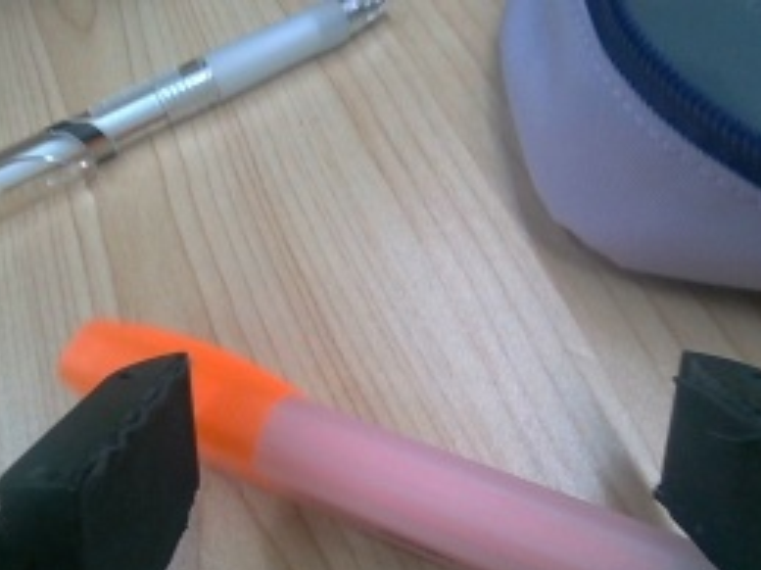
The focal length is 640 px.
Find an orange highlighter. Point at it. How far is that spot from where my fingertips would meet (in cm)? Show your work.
Where the fingertips would meet: pixel (425, 388), depth ~ 11.2 cm
Orange highlighter: pixel (539, 539), depth ~ 8.3 cm
Forward = object depth - fingertip depth = 8.3 - 11.2 = -2.9 cm
Right of the fingertips ~ 1.3 cm
Down from the fingertips ~ 1.8 cm
Straight-line distance = sqrt(forward**2 + right**2 + down**2) = sqrt((-2.9)**2 + 1.3**2 + 1.8**2) = 3.7 cm
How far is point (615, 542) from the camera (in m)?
0.083
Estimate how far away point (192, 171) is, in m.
0.155
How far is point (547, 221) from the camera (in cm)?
13.9
